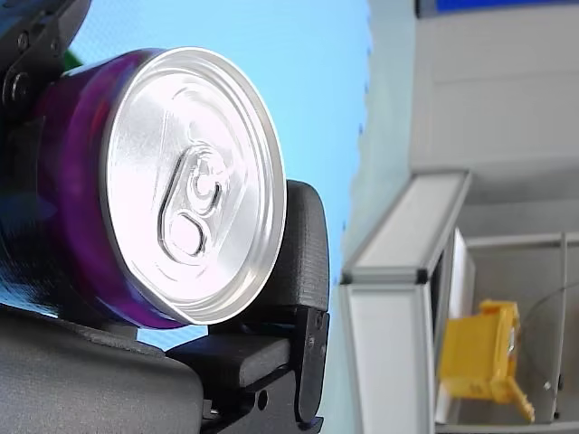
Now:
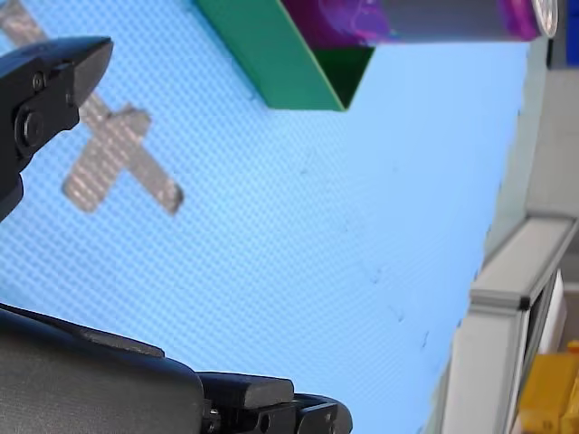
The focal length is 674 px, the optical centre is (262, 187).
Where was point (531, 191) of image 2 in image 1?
[413, 148]
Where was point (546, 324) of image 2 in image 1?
[453, 286]
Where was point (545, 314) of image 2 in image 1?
[449, 277]
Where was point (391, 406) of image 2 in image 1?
out of view
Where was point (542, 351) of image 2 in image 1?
[453, 315]
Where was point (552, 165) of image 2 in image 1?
[432, 118]
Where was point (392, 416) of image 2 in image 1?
out of view
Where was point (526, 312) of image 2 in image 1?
[426, 285]
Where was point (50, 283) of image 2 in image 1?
out of view
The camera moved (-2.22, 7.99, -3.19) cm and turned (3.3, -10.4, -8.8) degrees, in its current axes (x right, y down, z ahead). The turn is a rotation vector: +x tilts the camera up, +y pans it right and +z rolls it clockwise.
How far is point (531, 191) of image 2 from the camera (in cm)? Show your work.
Match in image 1: (413, 148)
Lens distortion: too large to triangulate
Estimated depth ≈ 189.9 cm
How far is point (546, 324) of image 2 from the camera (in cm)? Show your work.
Match in image 1: (453, 286)
Lens distortion: too large to triangulate
Estimated depth ≈ 151.4 cm
